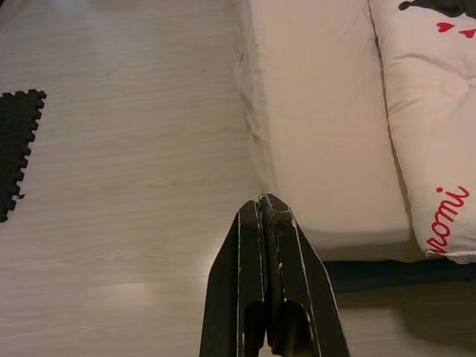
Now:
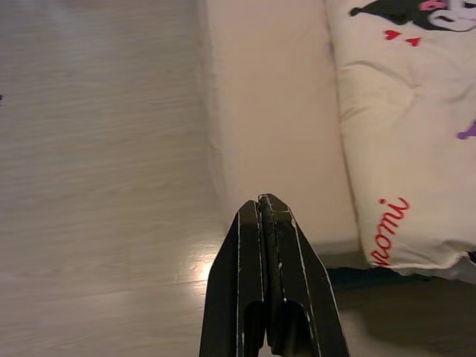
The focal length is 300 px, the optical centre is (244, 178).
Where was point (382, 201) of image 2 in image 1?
[439, 189]
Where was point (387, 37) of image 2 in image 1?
[439, 30]
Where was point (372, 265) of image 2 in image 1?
[428, 253]
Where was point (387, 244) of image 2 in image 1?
[446, 231]
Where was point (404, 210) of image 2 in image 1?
[463, 198]
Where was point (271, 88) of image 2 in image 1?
[317, 83]
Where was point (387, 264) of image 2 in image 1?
[445, 251]
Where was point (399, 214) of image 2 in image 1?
[458, 202]
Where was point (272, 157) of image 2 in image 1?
[321, 148]
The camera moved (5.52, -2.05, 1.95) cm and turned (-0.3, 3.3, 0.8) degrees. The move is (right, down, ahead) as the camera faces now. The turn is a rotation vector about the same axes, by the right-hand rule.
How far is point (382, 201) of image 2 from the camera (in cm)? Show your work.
Same point in image 1: (439, 189)
Lens distortion: small
Without the rotation = (439, 189) rotated by (0.3, -3.3, -0.8) degrees = (415, 185)
Disparity in x = 415 - 382 = 33 px
Pixels from centre = 415 - 244 = 171 px
Depth = (focal length * move right - pixels from centre * move ahead) / disparity = (300 * 5.52 - 171 * 1.95) / 33 = (1656 - 333.45) / 33 = 1322.55 / 33 = 40.1 cm
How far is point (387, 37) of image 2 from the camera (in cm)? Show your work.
Same point in image 1: (439, 30)
Lens distortion: small
Without the rotation = (439, 30) rotated by (0.3, -3.3, -0.8) degrees = (414, 31)
Disparity in x = 414 - 387 = 27 px
Pixels from centre = 414 - 244 = 170 px
Depth = (focal length * move right - pixels from centre * move ahead) / disparity = (300 * 5.52 - 170 * 1.95) / 27 = (1656 - 331.5) / 27 = 1324.5 / 27 = 49.1 cm
